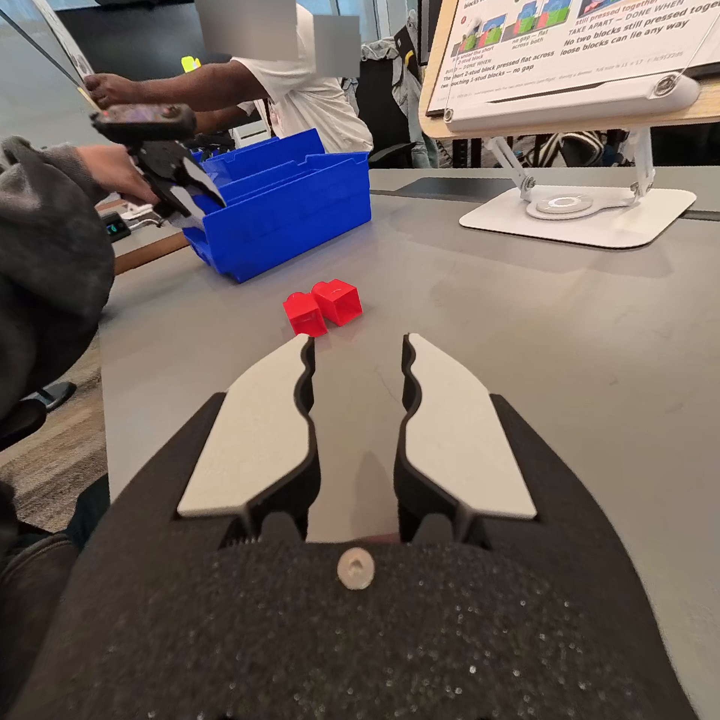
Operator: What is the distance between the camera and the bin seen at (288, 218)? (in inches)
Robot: about 17.8 in
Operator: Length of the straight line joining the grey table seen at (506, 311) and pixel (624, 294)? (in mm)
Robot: about 94 mm
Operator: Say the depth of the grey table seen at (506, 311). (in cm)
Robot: about 27.6 cm
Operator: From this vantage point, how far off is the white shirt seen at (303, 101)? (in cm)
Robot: about 110.2 cm
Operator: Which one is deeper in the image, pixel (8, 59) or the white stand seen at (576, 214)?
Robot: pixel (8, 59)
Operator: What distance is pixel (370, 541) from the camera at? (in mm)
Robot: about 160 mm
